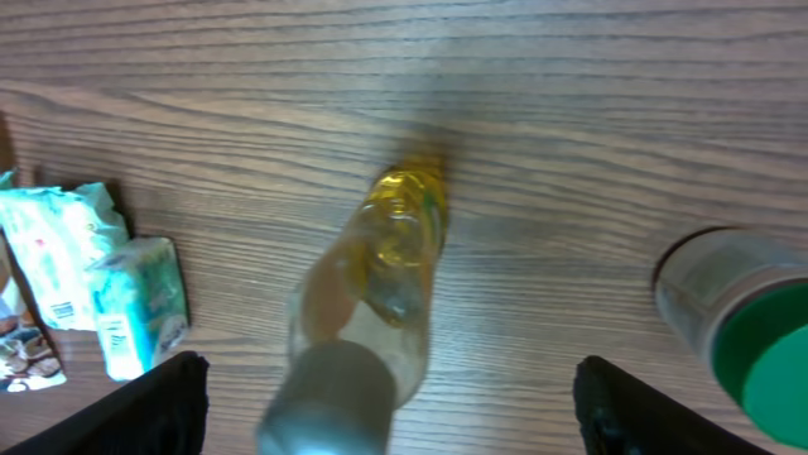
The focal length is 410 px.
sideways move needed to align with the shiny green lid? -> Right by 13.8 cm
Sideways adjustment for the green-lidded jar at 730,282? -> Right by 14.6 cm
From the tips of the fingers, how far forward along the approach axis is the shiny green lid? -> 5.2 cm
what's the forward distance to the green-lidded jar at 730,282 from the fingertips along the gripper's axis -> 8.2 cm
